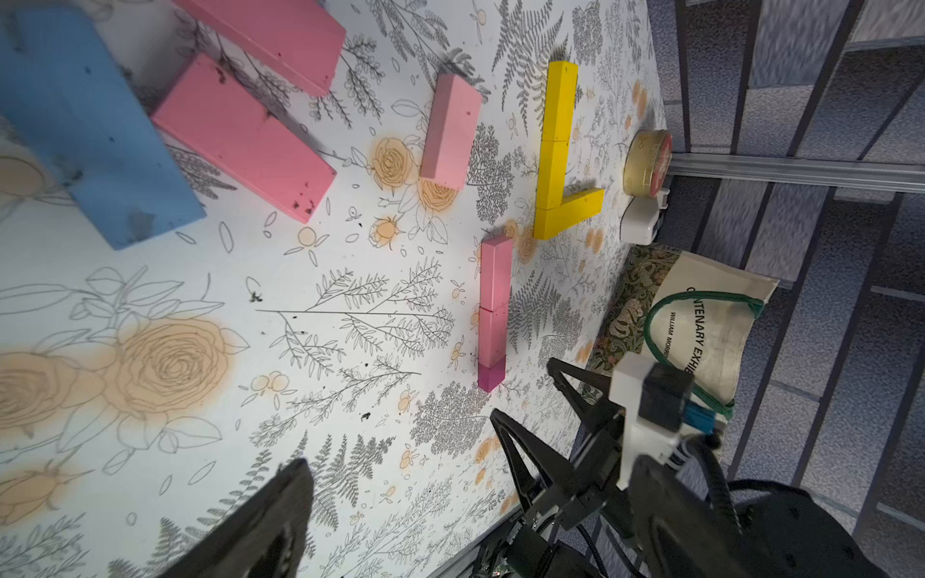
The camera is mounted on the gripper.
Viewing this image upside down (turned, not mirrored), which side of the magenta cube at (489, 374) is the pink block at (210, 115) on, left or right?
right

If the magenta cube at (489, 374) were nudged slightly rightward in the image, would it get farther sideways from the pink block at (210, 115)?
yes

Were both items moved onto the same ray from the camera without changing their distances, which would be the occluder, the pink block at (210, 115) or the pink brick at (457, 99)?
the pink block

